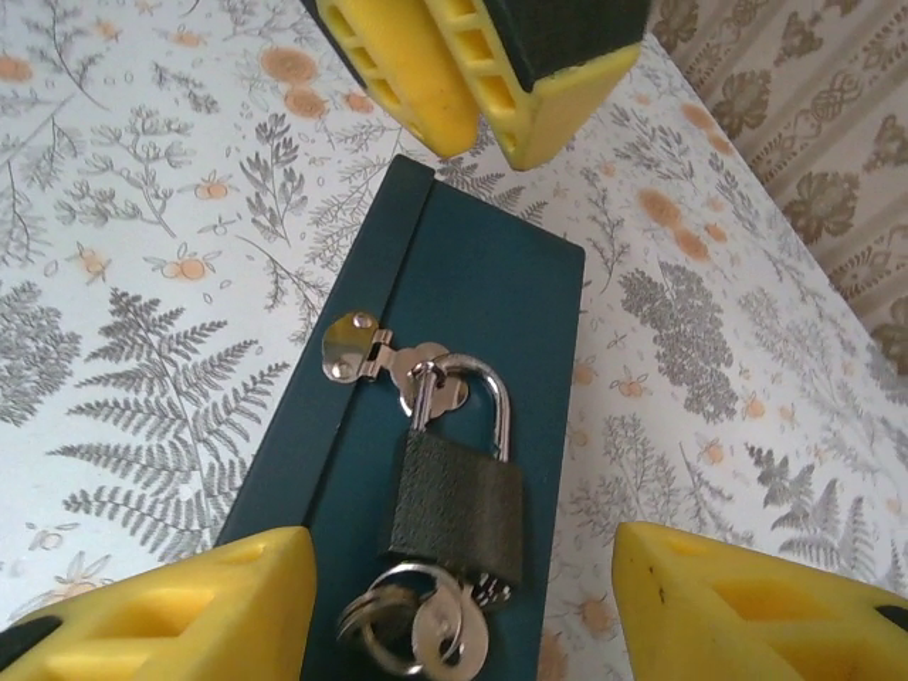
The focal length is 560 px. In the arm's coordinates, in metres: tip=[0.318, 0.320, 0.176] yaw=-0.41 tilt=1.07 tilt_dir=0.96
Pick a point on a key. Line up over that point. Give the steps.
Key: at (461, 636)
Spot straight below the gripper: (431, 574)
Offset right in the image ~ 0.007 m
Offset up in the image ~ -0.010 m
Image right, in the arm's axes = (cos(yaw), sin(yaw)) = (cos(-0.41), sin(-0.41)) = (0.917, -0.399)
Image up, in the arm's axes = (-sin(yaw), cos(yaw)) = (0.399, 0.917)
Move = offset right * image right + offset up * image up = 0.007 * (0.917, -0.399) + (-0.010) * (0.399, 0.917) = (0.002, -0.012) m
New position = tip + move = (0.318, 0.320) + (0.002, -0.012) = (0.320, 0.308) m
Distance to move = sqrt(0.002**2 + (-0.012)**2) = 0.012 m
Lined up before moving (within 0.02 m)? 0.012 < 0.02, so yes
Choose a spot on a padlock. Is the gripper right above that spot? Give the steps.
Padlock: at (457, 504)
Spot straight below the gripper: (431, 574)
Offset right in the image ~ 0.005 m
Offset up in the image ~ 0.014 m
Image right, in the arm's axes = (cos(yaw), sin(yaw)) = (cos(-0.41), sin(-0.41)) = (0.917, -0.399)
Image up, in the arm's axes = (-sin(yaw), cos(yaw)) = (0.399, 0.917)
Move = offset right * image right + offset up * image up = 0.005 * (0.917, -0.399) + 0.014 * (0.399, 0.917) = (0.010, 0.011) m
New position = tip + move = (0.318, 0.320) + (0.010, 0.011) = (0.328, 0.331) m
Distance to move = sqrt(0.010**2 + 0.011**2) = 0.015 m
Lined up (within 0.02 m)? 0.015 < 0.02, so yes
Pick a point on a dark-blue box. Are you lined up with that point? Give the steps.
Dark-blue box: at (483, 284)
Spot straight below the gripper: (431, 574)
Offset right in the image ~ 0.019 m
Offset up in the image ~ 0.089 m
Image right, in the arm's axes = (cos(yaw), sin(yaw)) = (cos(-0.41), sin(-0.41)) = (0.917, -0.399)
Image up, in the arm's axes = (-sin(yaw), cos(yaw)) = (0.399, 0.917)
Move = offset right * image right + offset up * image up = 0.019 * (0.917, -0.399) + 0.089 * (0.399, 0.917) = (0.053, 0.074) m
New position = tip + move = (0.318, 0.320) + (0.053, 0.074) = (0.371, 0.394) m
Distance to move = sqrt(0.053**2 + 0.074**2) = 0.091 m
Lined up (within 0.02 m)? 0.091 >= 0.02, so no
